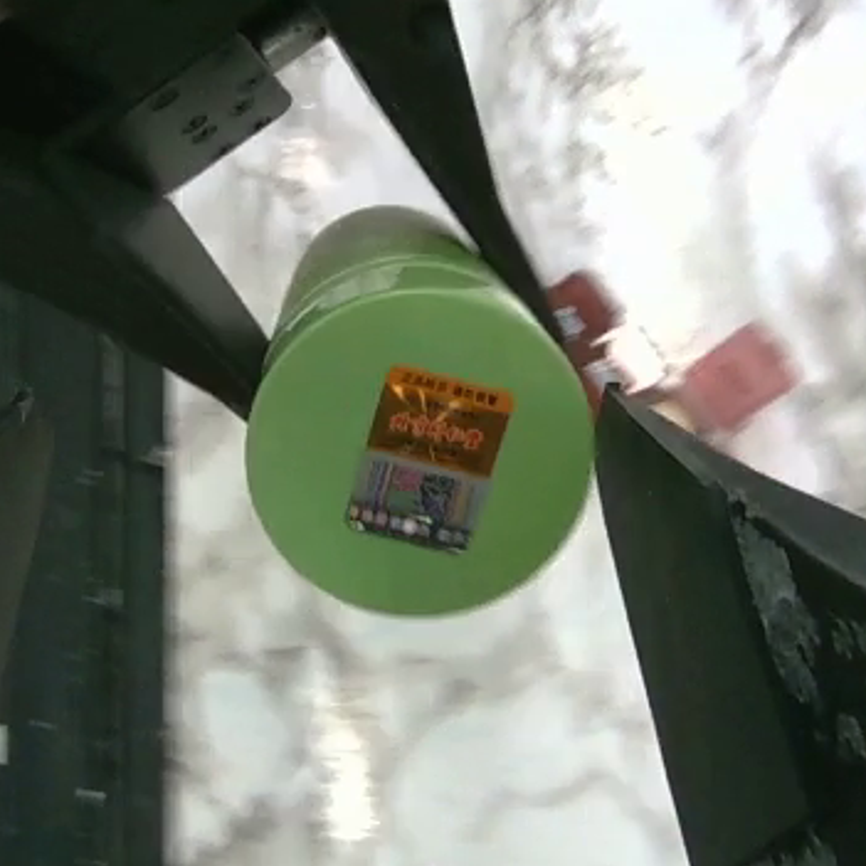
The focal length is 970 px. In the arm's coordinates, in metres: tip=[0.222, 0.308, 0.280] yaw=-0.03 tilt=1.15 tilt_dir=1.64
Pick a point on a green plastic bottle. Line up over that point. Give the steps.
Green plastic bottle: pixel (418, 435)
Going straight down, the gripper lands at: (317, 426)
Offset right in the picture ≈ 0.017 m
Offset up in the picture ≈ -0.003 m
Picture right, in the arm's axes = (cos(yaw), sin(yaw)) = (cos(-0.03), sin(-0.03)) = (1.000, -0.030)
Picture up, in the arm's axes = (-sin(yaw), cos(yaw)) = (0.030, 1.000)
Move = offset right × picture right + offset up × picture up = 0.017 × (1.000, -0.030) + (-0.003) × (0.030, 1.000) = (0.017, -0.004) m
Target = tip + move = (0.222, 0.308) + (0.017, -0.004) = (0.239, 0.304) m
Length of the move = √(0.017² + (-0.004)²) = 0.017 m
Lined up to begin with (within 0.02 m)? 0.017 < 0.02, so yes
